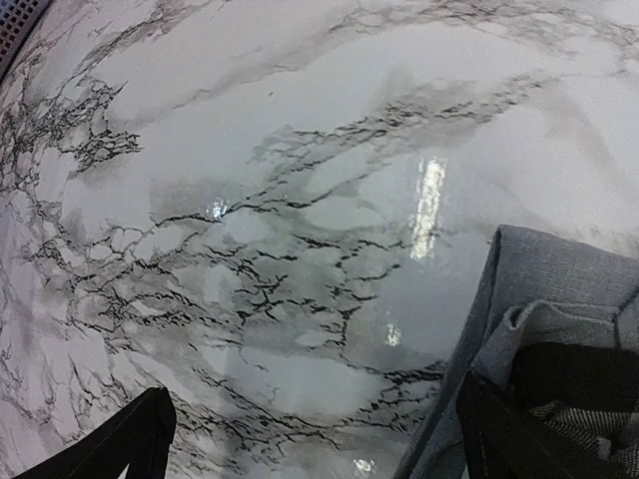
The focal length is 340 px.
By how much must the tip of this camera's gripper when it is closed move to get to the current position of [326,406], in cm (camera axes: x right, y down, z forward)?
(0.5, 1.1, 2.3)

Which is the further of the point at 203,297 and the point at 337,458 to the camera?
the point at 203,297

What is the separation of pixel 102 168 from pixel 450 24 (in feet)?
0.648

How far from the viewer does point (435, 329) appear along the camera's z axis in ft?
0.356

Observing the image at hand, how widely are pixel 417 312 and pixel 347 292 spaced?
2.6 cm

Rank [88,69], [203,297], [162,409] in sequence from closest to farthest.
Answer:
[162,409], [203,297], [88,69]

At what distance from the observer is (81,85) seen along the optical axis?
20.2 centimetres

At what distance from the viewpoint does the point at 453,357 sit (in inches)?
4.13

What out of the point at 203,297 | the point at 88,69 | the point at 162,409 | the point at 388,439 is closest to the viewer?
the point at 162,409

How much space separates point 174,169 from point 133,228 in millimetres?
37

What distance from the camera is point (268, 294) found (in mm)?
129

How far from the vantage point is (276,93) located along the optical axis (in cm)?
14.2

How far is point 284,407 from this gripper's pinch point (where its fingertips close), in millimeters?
33

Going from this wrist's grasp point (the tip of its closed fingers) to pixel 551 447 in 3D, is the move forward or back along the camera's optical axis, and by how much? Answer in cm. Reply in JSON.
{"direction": "back", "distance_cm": 4.1}

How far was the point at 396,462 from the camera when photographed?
0.343ft

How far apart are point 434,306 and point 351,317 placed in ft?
0.096

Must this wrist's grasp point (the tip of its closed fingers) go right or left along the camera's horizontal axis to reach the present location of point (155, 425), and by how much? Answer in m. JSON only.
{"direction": "left", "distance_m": 0.045}

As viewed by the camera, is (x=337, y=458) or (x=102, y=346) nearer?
(x=337, y=458)

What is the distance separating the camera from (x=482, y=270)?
106 mm

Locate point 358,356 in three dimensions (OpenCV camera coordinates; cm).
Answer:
(1.7, 4.2, 11.5)

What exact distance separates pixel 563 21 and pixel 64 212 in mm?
295

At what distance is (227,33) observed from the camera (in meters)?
0.158

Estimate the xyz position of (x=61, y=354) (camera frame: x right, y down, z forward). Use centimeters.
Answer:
(-15.8, 7.4, 16.9)

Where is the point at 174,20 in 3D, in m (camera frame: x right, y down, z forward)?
(-0.087, -0.137, 0.177)

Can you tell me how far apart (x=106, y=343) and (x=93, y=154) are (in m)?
0.114

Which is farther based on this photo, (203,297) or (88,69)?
(88,69)

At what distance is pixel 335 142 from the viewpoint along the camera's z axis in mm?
129
